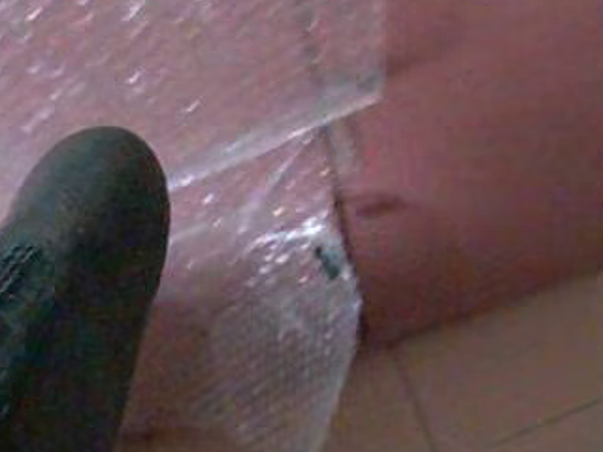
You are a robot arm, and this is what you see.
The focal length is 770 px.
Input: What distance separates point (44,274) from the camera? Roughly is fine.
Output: 7 centimeters.
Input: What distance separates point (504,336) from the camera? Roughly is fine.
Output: 86 centimeters.
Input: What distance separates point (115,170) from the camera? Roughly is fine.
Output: 9 centimeters.
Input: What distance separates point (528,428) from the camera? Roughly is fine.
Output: 82 centimeters.
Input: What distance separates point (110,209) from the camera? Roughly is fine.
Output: 9 centimeters.
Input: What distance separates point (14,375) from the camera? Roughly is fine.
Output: 6 centimeters.
